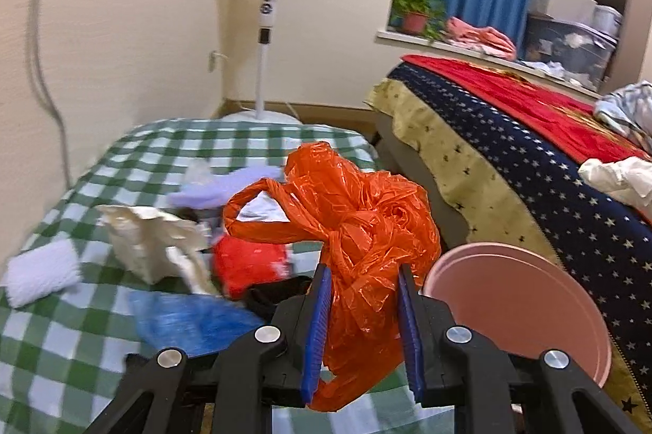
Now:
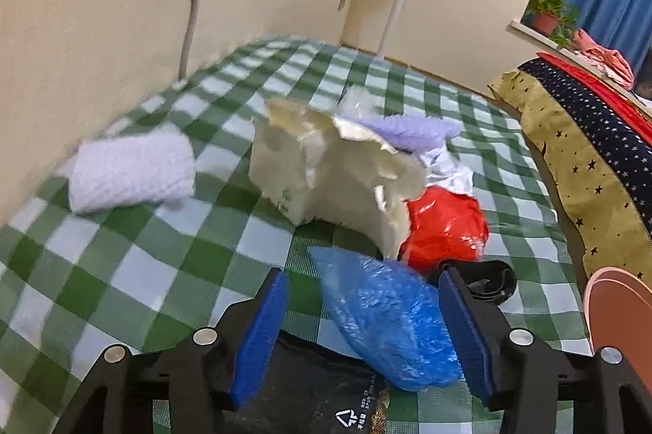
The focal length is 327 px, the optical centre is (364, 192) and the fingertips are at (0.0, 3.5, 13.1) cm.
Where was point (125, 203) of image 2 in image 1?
[41, 295]
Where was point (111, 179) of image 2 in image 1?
[31, 281]
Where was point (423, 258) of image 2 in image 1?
[236, 287]
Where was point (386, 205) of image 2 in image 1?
[187, 257]
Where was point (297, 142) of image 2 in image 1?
[119, 231]
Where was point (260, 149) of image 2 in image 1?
[113, 237]
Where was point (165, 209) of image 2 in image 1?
[67, 294]
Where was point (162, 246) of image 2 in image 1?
[68, 318]
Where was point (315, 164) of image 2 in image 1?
[138, 241]
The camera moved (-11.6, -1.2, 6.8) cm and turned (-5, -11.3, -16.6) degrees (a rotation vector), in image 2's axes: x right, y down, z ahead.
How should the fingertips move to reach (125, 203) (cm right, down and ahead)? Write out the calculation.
Match in image 1: (41, 295)
Lens distortion: too large to triangulate
Depth by eye ≈ 16.4 cm
Right of the camera ≈ -15.0 cm
Down from the camera ≈ 0.7 cm
Offset = (right, down, depth) - fingertips = (-15.0, 0.7, 16.4) - (0.0, 3.5, 13.1) = (-15.0, -2.8, 3.3) cm
Would the fingertips close on that exact spot? no
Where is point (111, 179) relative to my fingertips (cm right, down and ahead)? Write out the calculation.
Match in image 1: (31, 281)
Lens distortion: too large to triangulate
Depth by eye ≈ 15.8 cm
Right of the camera ≈ -15.8 cm
Down from the camera ≈ -0.8 cm
Offset = (right, down, depth) - fingertips = (-15.8, -0.8, 15.8) - (0.0, 3.5, 13.1) = (-15.8, -4.3, 2.7) cm
Would the fingertips close on that exact spot? no
